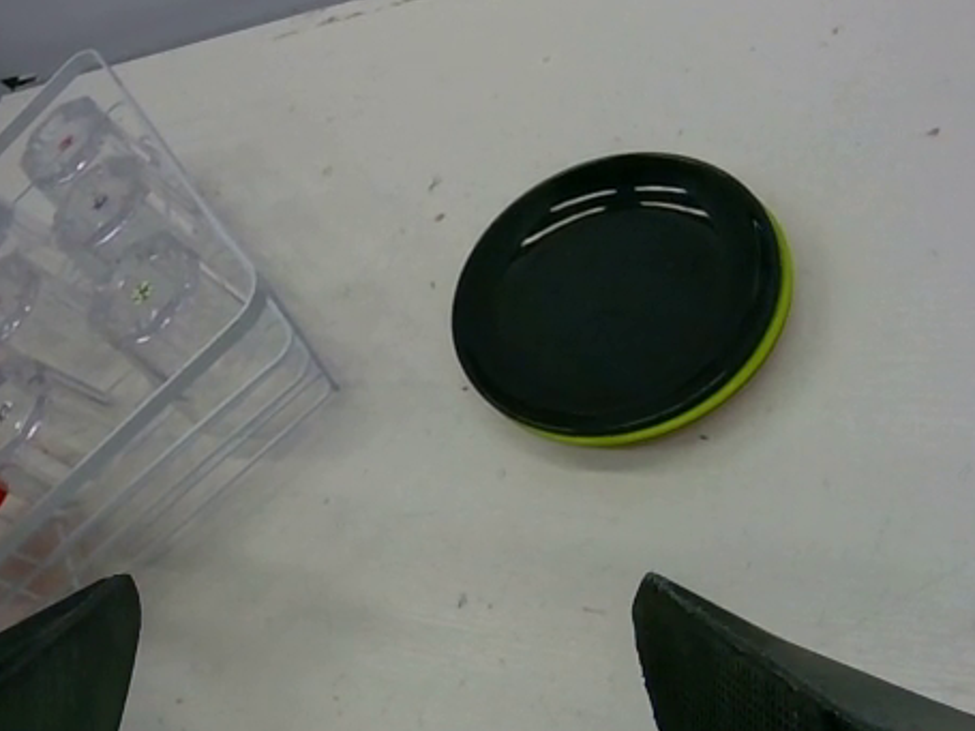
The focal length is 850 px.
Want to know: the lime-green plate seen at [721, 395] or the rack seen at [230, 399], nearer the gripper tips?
The lime-green plate.
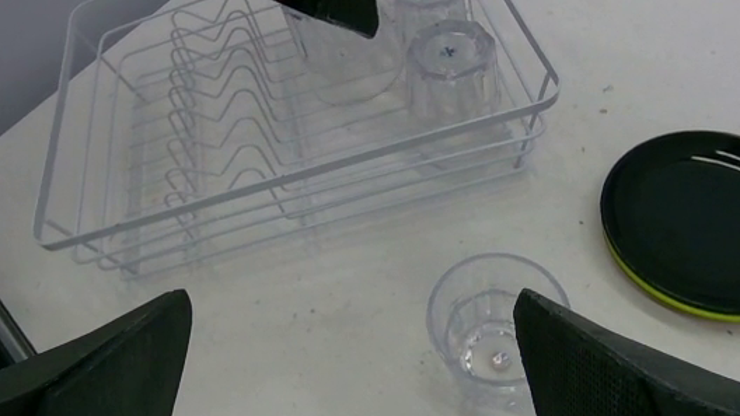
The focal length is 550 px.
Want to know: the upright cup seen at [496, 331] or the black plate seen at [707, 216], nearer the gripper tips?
The upright cup.
